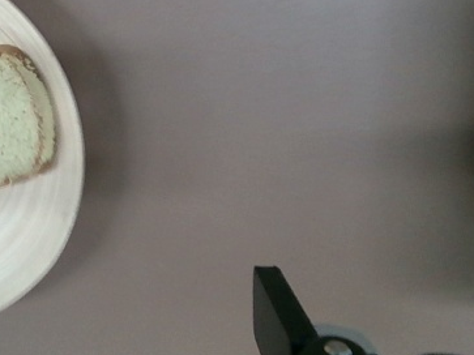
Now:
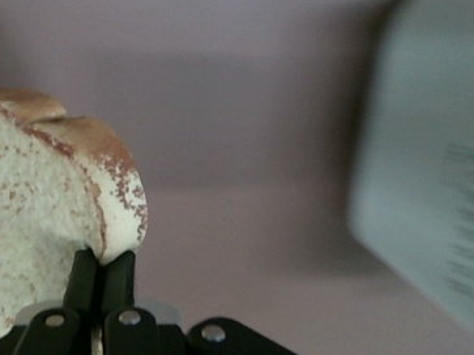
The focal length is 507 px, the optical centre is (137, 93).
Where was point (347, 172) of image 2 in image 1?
out of view
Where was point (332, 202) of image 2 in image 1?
[471, 207]
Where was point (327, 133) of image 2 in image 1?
[455, 121]
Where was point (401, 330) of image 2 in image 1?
out of view
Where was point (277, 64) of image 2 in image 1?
[382, 41]
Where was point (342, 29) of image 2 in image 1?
out of view
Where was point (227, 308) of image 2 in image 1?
[342, 327]
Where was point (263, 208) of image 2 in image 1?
[377, 210]
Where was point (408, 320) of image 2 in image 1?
out of view
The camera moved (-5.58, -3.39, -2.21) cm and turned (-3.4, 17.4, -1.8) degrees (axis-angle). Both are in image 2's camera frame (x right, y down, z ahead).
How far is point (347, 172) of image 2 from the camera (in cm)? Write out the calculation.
In image 1: out of view, so can't triangulate
Depth by eye ≈ 47.0 cm
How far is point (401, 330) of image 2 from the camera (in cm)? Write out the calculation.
In image 1: out of view, so can't triangulate
Depth by eye ≈ 52.9 cm
